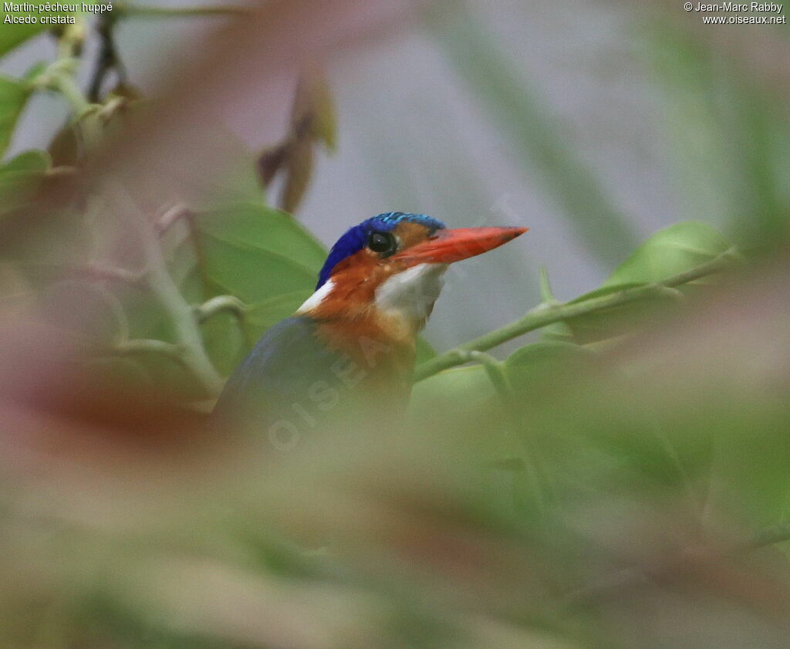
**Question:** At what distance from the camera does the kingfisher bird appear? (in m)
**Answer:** Approximately 0.342 meters.

